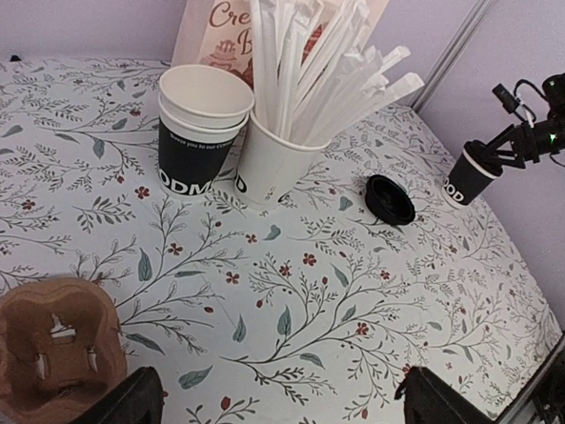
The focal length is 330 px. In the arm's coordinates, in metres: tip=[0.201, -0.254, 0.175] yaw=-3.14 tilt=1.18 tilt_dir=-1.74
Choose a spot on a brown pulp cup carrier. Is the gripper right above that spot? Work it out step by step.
Brown pulp cup carrier: at (52, 356)
Where the gripper would land: (198, 422)
Offset right in the picture ≈ -0.124 m
Offset up in the picture ≈ 0.026 m
Picture right, in the arm's axes = (cos(yaw), sin(yaw)) = (cos(-3.14), sin(-3.14)) = (-1.000, -0.002)
Picture up, in the arm's axes = (-sin(yaw), cos(yaw)) = (0.002, -1.000)
Move = offset right × picture right + offset up × picture up = -0.124 × (-1.000, -0.002) + 0.026 × (0.002, -1.000) = (0.124, -0.026) m
Goal = tip + move = (0.201, -0.254) + (0.124, -0.026) = (0.325, -0.280) m
Distance to move = √(0.124² + (-0.026)²) = 0.127 m
Lined up (within 0.02 m)? 0.127 ≥ 0.02, so no
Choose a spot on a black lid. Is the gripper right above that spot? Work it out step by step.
Black lid: at (387, 200)
Where the gripper would land: (198, 422)
Offset right in the picture ≈ 0.235 m
Offset up in the picture ≈ 0.314 m
Picture right, in the arm's axes = (cos(yaw), sin(yaw)) = (cos(-3.14), sin(-3.14)) = (-1.000, -0.002)
Picture up, in the arm's axes = (-sin(yaw), cos(yaw)) = (0.002, -1.000)
Move = offset right × picture right + offset up × picture up = 0.235 × (-1.000, -0.002) + 0.314 × (0.002, -1.000) = (-0.234, -0.314) m
Goal = tip + move = (0.201, -0.254) + (-0.234, -0.314) = (-0.033, -0.568) m
Distance to move = √((-0.234)² + (-0.314)²) = 0.392 m
Lined up (within 0.02 m)? 0.392 ≥ 0.02, so no
